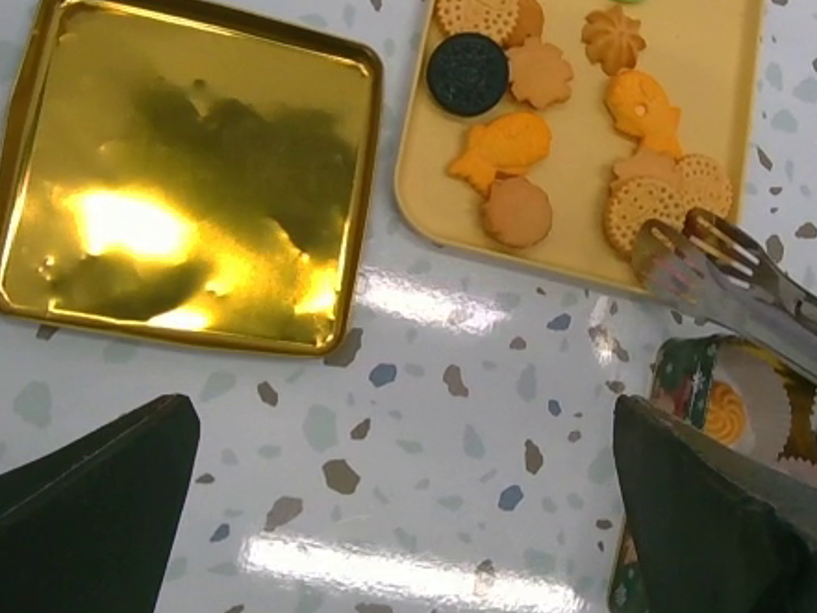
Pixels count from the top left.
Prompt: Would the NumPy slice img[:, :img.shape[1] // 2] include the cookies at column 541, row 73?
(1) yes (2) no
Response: 2

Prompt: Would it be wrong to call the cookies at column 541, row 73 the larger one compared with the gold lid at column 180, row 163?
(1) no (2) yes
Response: 2

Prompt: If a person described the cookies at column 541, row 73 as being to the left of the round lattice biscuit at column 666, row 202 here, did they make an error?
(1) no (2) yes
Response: 1

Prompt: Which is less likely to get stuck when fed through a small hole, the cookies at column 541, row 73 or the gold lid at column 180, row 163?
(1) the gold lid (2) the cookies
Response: 2

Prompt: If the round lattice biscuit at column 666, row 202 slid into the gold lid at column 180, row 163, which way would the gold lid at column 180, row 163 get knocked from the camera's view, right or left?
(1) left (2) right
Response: 1

